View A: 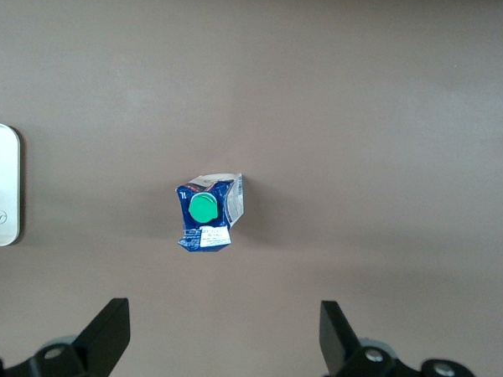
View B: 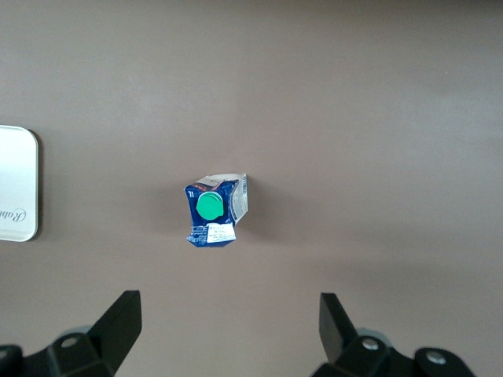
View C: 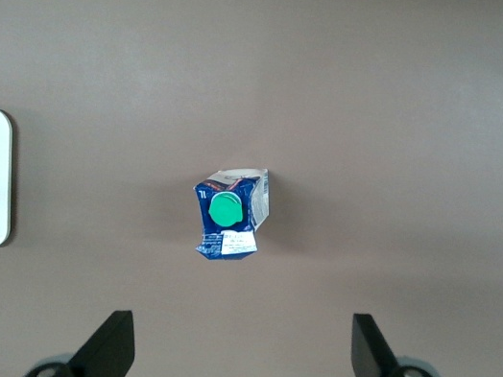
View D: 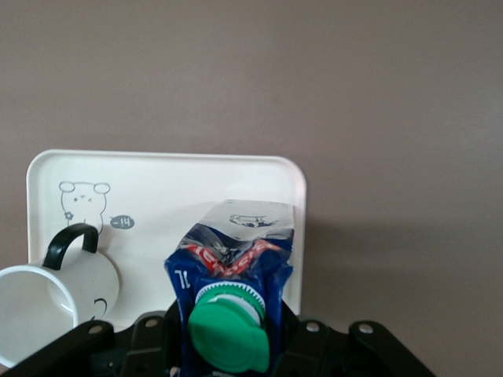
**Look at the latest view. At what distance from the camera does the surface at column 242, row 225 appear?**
It's roughly 20.6 centimetres from the lens.

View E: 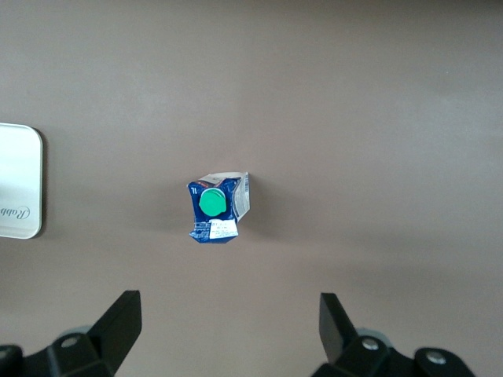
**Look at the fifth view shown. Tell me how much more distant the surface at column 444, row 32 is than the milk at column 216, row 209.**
It's 14.2 centimetres farther away.

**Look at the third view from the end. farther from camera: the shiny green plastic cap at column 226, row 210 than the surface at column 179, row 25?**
no

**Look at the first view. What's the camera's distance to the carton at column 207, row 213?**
Depth: 36.5 centimetres.

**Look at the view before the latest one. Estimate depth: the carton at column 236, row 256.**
I'd estimate 13.8 centimetres.

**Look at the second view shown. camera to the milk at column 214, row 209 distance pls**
That's 36.5 centimetres.

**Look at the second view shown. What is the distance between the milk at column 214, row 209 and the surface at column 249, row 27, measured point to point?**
Around 34.5 centimetres, point to point.

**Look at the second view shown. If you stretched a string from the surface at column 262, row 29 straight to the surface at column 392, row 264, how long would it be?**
48.5 centimetres

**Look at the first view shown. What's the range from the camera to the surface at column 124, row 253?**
Around 58.6 centimetres.

